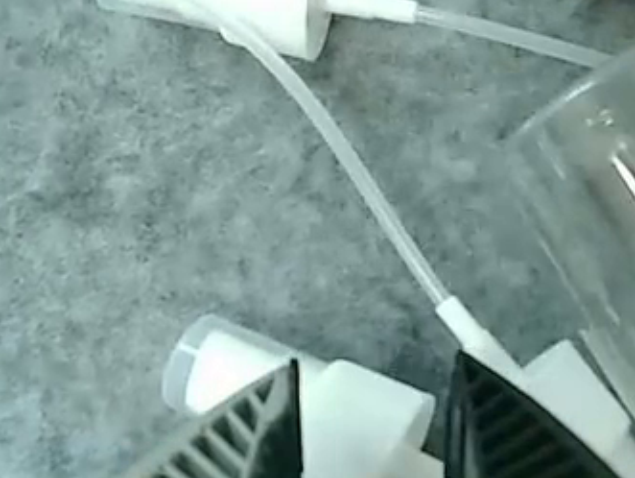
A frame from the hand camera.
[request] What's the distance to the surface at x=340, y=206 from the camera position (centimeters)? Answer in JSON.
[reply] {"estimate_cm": 16.8}
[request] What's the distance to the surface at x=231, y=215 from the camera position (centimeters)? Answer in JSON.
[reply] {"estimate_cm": 16.9}
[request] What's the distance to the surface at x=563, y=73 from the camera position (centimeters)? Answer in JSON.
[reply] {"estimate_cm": 17.3}
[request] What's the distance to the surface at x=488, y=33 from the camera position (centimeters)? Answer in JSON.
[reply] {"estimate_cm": 17.8}
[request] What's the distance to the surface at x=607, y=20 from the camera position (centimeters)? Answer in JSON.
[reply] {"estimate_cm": 17.6}
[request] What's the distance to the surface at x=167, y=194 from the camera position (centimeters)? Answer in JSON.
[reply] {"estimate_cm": 17.2}
